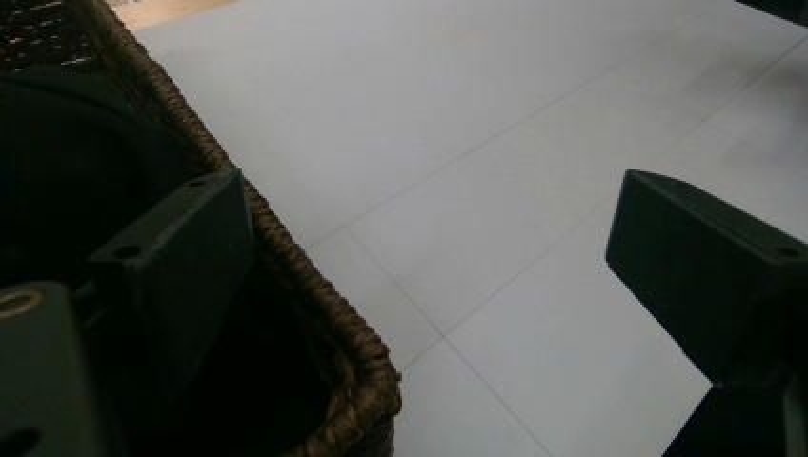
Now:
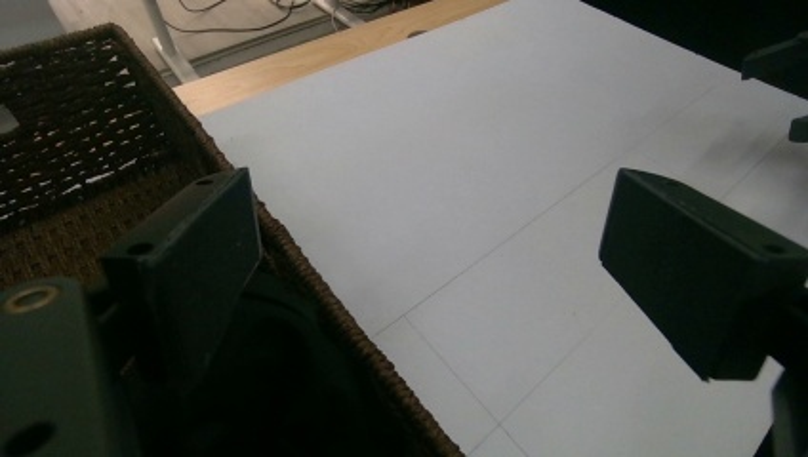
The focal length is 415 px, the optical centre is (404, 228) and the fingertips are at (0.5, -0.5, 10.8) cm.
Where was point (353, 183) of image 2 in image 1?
[302, 98]
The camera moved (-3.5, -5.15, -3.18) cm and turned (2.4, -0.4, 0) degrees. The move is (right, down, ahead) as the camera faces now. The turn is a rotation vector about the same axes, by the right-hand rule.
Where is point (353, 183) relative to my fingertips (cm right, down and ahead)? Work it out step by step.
Same point in image 1: (302, 98)
Lens distortion: small
Without the rotation = (302, 98) rotated by (-2.4, 0.4, 0) degrees = (306, 117)
Disparity in y = 117 - 183 = -66 px
Pixels from centre = 117 - 228 = -111 px
Depth = (focal length * move down - pixels from centre * move ahead) / disparity = (415 * (-5.15) - (-111) * (-3.18)) / (-66) = (-2137.25 - 352.98) / (-66) = -2490.23 / (-66) = 37.7 cm
Right of the camera = (x - centre x) * depth / focal length = (353 - 404) * 37.7 / 415 = -4.6 cm
Down from the camera = (y - centre y) * depth / focal length = (183 - 228) * 37.7 / 415 = -4.1 cm
From the fingertips = (right, down, depth) - fingertips = (-4.6, -4.1, 37.7) - (0.5, -0.5, 10.8) = (-5.1, -3.6, 26.9) cm
Would the fingertips close on that exact spot? no
